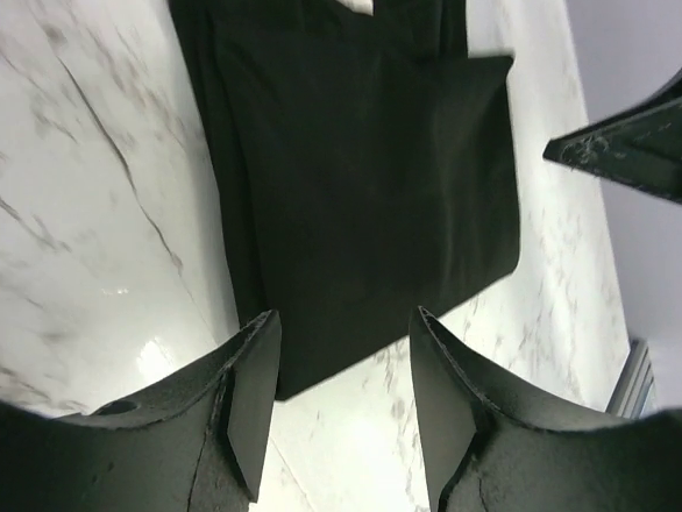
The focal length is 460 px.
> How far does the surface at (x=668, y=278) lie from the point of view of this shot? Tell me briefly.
It's 24.4 inches away.
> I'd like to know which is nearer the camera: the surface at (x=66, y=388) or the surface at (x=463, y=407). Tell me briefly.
Going with the surface at (x=463, y=407).
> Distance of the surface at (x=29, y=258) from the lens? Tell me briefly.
It's roughly 6.2 inches from the lens.
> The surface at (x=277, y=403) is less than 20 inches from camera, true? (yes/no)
yes
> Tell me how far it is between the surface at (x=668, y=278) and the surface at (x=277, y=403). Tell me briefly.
The distance is about 24.7 inches.
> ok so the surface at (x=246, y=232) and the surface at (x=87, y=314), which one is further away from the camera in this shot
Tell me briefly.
My answer is the surface at (x=246, y=232).
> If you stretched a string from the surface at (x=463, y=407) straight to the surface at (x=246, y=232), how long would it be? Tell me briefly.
Around 5.8 inches, point to point.
